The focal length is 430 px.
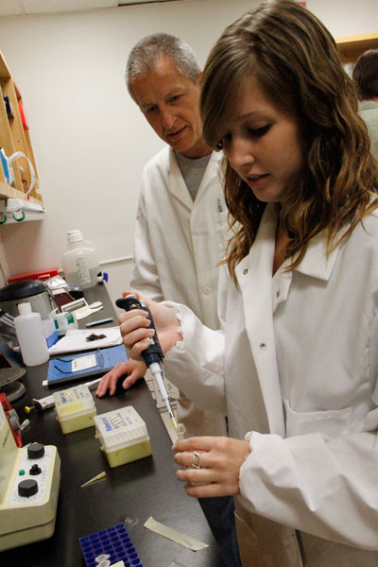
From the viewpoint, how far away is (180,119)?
1600 millimetres

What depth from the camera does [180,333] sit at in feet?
3.75

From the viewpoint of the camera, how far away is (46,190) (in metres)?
3.52

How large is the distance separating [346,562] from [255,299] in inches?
21.6

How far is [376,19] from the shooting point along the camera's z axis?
3.88 metres

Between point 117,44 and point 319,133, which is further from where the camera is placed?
point 117,44

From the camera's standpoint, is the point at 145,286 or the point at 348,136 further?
the point at 145,286

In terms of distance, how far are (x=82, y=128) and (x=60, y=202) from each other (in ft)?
2.07

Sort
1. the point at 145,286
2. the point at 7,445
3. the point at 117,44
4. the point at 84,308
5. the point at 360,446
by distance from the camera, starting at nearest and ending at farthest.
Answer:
the point at 360,446 → the point at 7,445 → the point at 145,286 → the point at 84,308 → the point at 117,44

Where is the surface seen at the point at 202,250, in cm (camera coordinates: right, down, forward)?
(5, -13, 171)

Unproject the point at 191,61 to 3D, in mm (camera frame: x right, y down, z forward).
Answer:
(9, -825, 1598)

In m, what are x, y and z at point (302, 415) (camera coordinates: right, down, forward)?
(0.22, 0.26, 0.85)

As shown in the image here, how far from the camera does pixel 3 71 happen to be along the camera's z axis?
2.56 metres

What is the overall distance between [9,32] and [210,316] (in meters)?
2.93

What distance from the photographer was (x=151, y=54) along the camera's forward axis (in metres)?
1.53

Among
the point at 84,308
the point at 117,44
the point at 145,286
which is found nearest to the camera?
the point at 145,286

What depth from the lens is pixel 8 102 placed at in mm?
2572

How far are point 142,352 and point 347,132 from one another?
628 millimetres

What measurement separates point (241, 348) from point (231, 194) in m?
0.39

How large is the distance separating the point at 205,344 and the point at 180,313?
113 millimetres

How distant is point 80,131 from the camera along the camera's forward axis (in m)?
3.49

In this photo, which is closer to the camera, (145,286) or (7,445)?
(7,445)

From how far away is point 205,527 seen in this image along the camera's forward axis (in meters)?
0.81
